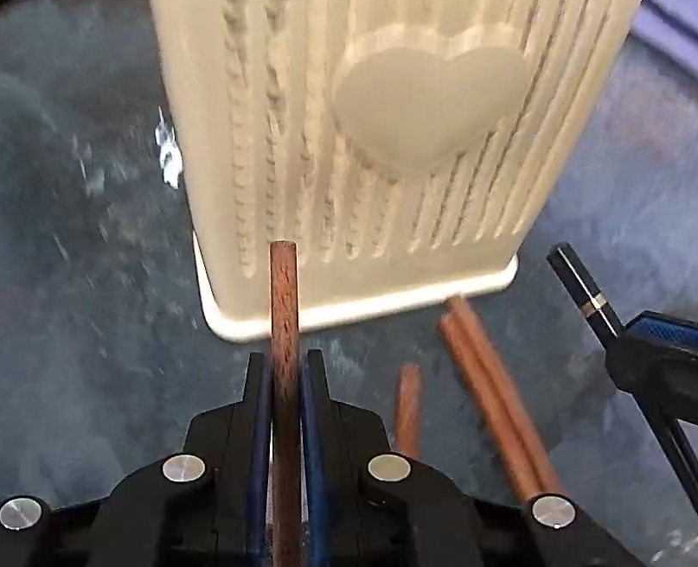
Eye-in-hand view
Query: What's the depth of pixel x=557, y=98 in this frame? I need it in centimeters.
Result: Approx. 14.5 cm.
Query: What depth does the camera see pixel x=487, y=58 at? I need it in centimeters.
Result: Approx. 12.4 cm.
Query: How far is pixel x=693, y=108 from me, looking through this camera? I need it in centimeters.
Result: Approx. 36.6 cm.
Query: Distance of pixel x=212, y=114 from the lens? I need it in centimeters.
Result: Approx. 11.7 cm.
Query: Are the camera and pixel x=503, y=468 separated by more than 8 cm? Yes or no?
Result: Yes.
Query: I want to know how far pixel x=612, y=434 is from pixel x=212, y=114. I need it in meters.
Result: Approx. 0.185 m.
